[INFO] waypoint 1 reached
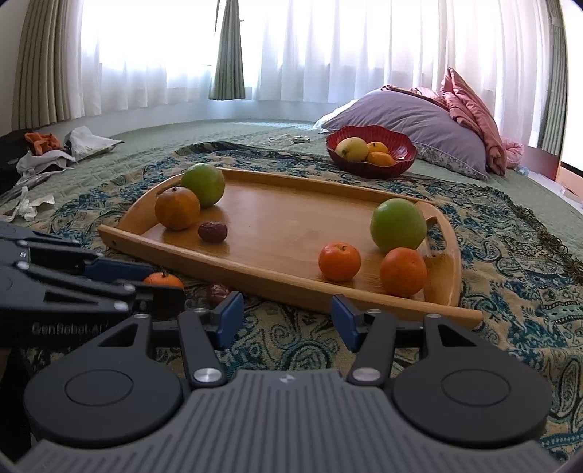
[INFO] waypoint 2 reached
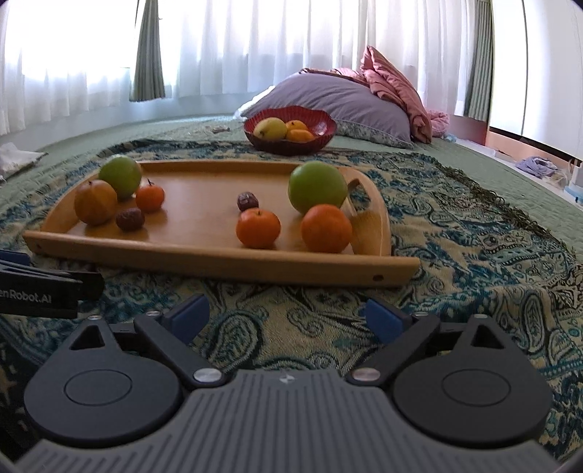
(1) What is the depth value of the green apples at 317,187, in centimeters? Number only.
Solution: 24.9
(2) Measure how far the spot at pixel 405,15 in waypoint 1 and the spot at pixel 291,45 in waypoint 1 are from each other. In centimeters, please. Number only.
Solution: 77.8
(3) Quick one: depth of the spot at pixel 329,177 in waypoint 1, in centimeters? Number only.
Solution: 51.0
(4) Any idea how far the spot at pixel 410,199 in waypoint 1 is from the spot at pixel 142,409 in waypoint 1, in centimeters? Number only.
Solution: 40.9
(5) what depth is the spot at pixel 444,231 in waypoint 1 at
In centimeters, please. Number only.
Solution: 25.8
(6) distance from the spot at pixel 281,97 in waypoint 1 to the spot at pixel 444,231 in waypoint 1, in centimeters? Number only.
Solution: 172.8
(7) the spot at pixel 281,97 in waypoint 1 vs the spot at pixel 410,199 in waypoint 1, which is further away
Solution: spot at pixel 281,97 in waypoint 1
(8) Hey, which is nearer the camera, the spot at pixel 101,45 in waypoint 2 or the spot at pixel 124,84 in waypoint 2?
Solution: spot at pixel 101,45 in waypoint 2
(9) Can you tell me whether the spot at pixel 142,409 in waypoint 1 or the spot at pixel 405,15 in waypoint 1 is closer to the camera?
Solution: spot at pixel 142,409 in waypoint 1
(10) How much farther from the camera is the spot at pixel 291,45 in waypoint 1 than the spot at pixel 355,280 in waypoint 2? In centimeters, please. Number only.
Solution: 131.6
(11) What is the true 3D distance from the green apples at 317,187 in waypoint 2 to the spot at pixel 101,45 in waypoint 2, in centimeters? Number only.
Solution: 174.5
